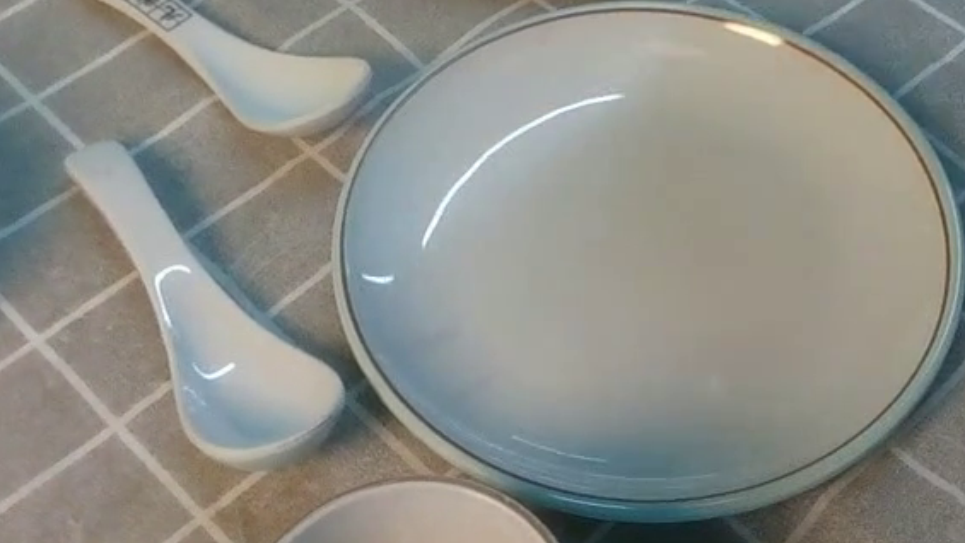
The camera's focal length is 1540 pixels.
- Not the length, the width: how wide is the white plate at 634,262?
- Around 17.9cm, I'd say.
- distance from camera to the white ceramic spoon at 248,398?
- 42.7cm or so.
